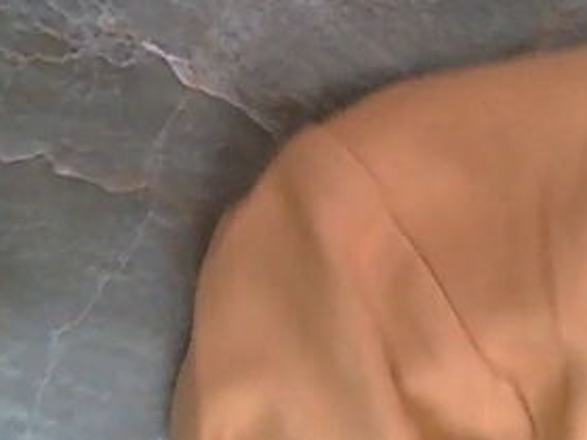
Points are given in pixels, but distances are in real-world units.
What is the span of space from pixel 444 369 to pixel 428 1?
0.195 feet

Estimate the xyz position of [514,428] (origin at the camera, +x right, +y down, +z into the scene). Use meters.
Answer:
(0.038, 0.036, 0.141)

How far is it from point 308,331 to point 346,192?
2.2 cm

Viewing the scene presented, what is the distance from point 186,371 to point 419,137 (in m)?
0.053

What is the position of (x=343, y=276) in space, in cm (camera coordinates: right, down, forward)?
(0.8, 0.9, 12.9)

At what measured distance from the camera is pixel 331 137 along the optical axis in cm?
12.8

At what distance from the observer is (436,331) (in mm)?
134

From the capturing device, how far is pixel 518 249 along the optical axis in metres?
0.137

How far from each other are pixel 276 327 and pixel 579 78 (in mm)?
66

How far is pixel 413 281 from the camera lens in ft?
0.436

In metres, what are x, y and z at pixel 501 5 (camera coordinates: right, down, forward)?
(0.034, -0.035, 0.135)

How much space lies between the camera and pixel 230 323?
5.10 inches

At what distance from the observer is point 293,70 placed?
0.127m

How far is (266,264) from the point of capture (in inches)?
5.07

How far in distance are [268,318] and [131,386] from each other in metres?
0.025

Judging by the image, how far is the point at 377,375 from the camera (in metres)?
0.132

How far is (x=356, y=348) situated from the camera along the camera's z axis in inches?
5.13

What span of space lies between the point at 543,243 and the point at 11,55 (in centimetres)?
8.8
